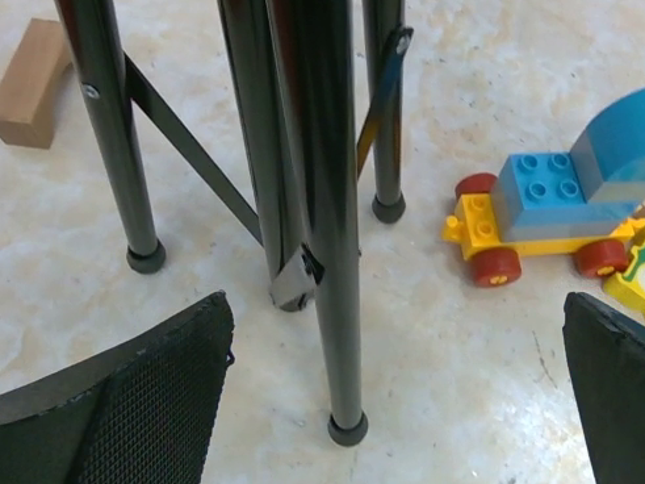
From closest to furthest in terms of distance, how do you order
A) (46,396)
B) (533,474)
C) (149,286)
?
1. (46,396)
2. (533,474)
3. (149,286)

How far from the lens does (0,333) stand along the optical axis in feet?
0.991

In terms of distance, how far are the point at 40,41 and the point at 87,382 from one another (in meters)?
0.320

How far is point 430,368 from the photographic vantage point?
29.3cm

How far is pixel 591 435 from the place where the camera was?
0.394ft

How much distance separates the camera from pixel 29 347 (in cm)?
29.9

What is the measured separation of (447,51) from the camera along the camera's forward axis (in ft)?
1.274

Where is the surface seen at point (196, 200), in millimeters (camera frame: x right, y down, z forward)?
(-70, -24, 335)

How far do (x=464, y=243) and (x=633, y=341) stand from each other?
0.203 m

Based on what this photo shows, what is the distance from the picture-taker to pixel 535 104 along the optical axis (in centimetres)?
36.9

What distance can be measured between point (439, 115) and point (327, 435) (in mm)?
210

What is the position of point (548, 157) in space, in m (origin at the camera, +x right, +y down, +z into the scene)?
(0.113, -0.043, 0.272)

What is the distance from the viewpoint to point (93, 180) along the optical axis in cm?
34.0

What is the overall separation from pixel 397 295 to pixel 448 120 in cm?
12.7

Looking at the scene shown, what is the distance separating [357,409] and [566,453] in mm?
119

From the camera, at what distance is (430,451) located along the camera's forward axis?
27.6 centimetres

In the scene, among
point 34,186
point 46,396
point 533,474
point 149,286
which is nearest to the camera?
point 46,396

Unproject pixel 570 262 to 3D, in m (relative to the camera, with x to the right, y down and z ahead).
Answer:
(0.147, 0.012, 0.319)

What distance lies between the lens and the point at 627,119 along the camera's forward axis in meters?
0.232

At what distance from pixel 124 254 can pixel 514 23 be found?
309mm

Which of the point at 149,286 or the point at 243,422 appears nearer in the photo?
the point at 243,422

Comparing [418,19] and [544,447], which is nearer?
[544,447]

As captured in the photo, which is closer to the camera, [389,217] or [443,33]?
[389,217]
